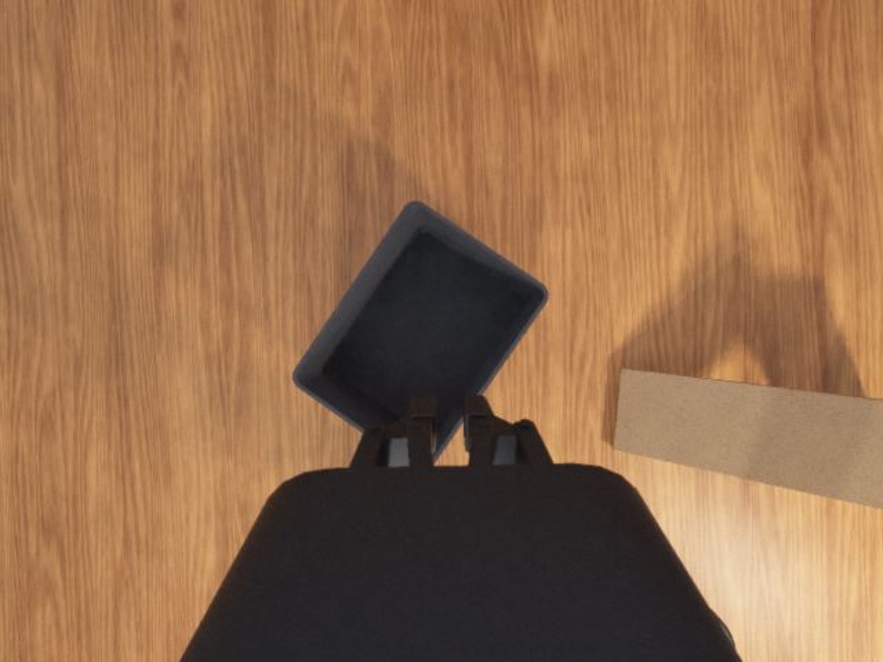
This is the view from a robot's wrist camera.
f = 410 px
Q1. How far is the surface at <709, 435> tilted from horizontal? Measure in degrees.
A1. 30°

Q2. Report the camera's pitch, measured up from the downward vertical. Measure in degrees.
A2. 3°

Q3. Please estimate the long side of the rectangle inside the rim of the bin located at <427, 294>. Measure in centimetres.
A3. 15.9 cm

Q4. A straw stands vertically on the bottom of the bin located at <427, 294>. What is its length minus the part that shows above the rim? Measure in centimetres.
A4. 8.5 cm

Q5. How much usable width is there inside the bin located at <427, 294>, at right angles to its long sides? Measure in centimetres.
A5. 11.9 cm

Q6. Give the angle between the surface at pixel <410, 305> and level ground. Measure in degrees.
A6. 0°

